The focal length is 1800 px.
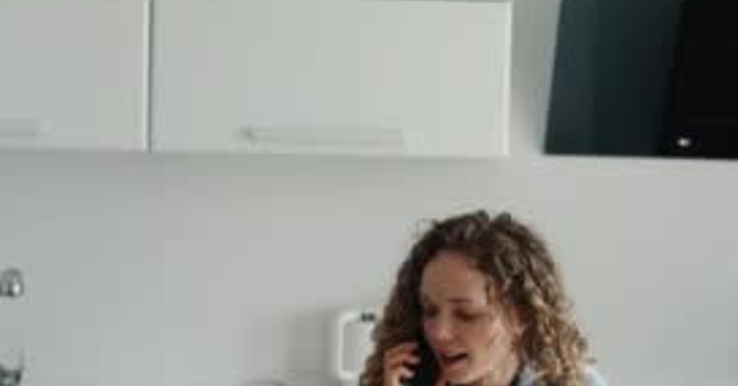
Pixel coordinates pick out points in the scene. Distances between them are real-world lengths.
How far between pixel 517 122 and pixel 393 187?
1.04ft

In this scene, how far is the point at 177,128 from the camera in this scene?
374cm

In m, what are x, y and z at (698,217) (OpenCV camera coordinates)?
(0.76, 0.06, 4.11)

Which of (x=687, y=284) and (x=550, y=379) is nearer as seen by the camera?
(x=550, y=379)

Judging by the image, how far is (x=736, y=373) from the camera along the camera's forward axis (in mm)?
4122

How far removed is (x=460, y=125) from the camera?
12.2 ft

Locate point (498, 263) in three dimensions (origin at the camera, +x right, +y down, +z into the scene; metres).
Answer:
(0.17, 0.09, 2.39)

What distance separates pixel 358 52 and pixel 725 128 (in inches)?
32.6

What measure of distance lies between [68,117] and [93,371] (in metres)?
0.68

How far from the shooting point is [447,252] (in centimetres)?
242

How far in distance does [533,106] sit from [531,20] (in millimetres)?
194

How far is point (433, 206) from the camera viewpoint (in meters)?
4.10

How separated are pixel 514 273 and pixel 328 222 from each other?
1.74 m

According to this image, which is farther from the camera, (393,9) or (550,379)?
(393,9)

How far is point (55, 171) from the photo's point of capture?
4.11 meters

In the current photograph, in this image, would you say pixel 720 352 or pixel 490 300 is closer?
pixel 490 300

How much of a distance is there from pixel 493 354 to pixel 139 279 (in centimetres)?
186

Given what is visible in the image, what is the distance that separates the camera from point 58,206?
4.12 meters

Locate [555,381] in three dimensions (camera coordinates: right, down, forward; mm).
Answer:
(254, 259, 2448)

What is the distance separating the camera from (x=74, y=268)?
4.12 meters

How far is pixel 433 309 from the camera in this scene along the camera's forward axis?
2412 millimetres
